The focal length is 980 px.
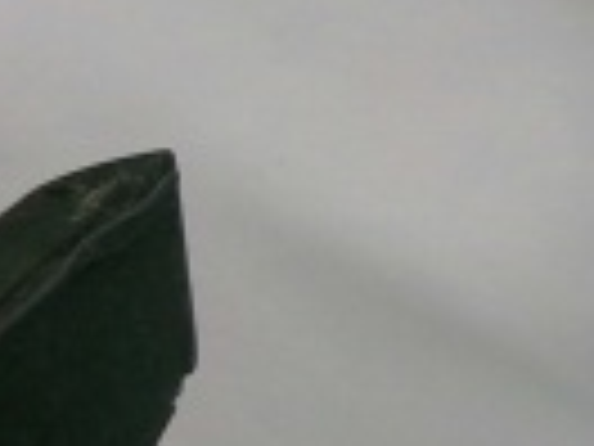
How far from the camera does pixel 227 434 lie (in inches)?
11.49

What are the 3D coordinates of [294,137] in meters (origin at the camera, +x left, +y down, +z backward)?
(0.000, -0.032, -0.373)

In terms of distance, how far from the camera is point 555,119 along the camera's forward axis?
1.140 feet

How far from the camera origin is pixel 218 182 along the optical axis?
0.37 m

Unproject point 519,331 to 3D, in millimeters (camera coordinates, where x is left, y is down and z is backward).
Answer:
(-66, 33, -290)

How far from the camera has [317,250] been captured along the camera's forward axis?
33.1 cm

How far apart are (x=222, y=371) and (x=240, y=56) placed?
0.16 m

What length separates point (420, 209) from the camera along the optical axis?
0.33 meters

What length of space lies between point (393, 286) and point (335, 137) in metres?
0.08

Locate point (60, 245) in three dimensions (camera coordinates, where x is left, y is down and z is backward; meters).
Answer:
(0.016, 0.001, -0.075)

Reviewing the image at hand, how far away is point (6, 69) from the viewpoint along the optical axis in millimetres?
443

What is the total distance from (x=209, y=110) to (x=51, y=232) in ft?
1.06

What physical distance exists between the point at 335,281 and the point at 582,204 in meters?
0.08

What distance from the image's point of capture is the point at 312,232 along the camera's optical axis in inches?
13.28

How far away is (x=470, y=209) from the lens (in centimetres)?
32.7

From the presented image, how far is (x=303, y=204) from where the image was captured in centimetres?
34.7
